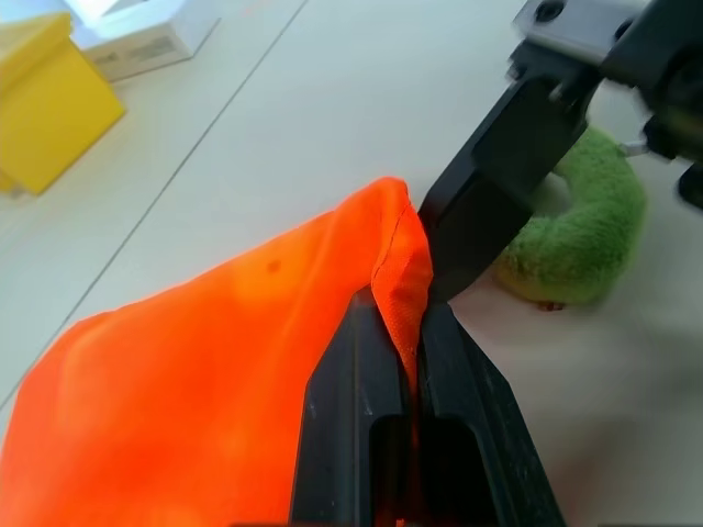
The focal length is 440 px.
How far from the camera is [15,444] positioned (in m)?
0.15

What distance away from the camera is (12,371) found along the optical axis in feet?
0.73

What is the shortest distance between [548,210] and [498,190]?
0.05 meters

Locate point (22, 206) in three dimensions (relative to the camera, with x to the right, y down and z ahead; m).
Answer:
(-0.268, -0.046, 0.348)

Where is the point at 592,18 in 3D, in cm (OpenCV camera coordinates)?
(5.4, -5.6, 9.7)

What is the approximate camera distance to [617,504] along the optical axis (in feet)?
0.34

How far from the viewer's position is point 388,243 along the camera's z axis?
8.6cm

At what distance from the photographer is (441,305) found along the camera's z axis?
0.08m

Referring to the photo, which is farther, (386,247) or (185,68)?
(185,68)

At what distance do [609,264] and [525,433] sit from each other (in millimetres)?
91

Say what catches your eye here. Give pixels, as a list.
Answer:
- green ring [577, 231]

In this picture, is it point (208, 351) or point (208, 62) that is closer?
point (208, 351)

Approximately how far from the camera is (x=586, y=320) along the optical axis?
131 mm

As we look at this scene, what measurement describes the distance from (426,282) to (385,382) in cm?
2.1

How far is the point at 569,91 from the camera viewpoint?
0.11 m

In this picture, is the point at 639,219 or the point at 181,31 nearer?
the point at 639,219

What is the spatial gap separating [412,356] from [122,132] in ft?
1.24

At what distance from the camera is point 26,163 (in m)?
0.33
